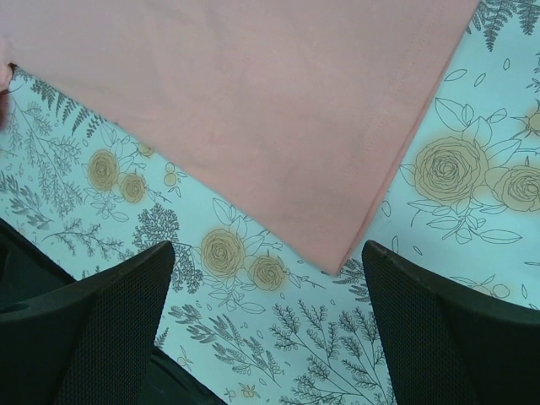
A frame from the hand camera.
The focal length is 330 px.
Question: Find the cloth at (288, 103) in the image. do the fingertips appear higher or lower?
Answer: lower

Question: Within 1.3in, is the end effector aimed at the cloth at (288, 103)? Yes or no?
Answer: yes

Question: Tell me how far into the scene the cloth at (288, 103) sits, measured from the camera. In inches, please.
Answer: about 9.5in

